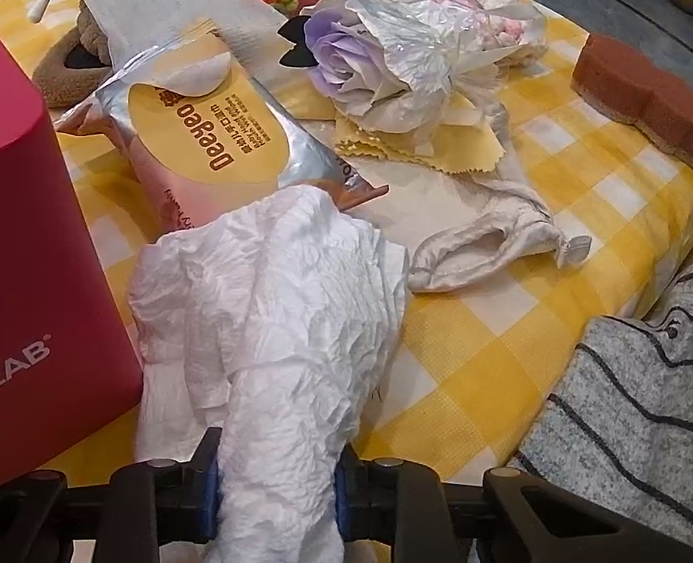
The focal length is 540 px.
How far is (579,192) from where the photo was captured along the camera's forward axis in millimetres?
269

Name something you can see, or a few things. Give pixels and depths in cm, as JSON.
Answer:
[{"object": "beige pouch", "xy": [486, 244], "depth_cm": 21.8}, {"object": "table", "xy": [479, 352], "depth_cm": 20.0}, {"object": "crumpled white cloth", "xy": [278, 330], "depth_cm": 12.1}, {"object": "wrapped purple flower", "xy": [371, 58], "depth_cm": 21.4}, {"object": "brown sponge", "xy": [651, 101], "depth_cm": 31.2}]

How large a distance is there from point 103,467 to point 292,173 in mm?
121

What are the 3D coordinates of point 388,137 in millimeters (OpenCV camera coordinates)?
(20, -67, 243)

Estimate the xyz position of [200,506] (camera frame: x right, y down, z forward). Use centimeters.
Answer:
(-2.6, 4.1, 9.0)

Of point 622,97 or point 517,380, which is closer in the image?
point 517,380

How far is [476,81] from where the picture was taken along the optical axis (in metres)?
0.262

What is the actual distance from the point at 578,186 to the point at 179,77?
209mm

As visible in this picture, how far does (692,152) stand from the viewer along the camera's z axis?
0.311m

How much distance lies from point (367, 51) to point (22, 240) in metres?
0.168

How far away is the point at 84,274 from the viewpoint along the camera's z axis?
4.42 inches

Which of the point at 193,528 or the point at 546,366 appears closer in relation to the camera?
the point at 193,528

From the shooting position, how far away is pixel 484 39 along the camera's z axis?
26.6cm

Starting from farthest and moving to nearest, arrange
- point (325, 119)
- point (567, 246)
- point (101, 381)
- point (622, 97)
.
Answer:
point (622, 97) → point (325, 119) → point (567, 246) → point (101, 381)

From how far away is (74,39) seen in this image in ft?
0.856

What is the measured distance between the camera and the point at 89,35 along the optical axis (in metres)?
0.254

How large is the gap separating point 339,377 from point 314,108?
0.556 ft

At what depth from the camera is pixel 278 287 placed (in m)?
0.127
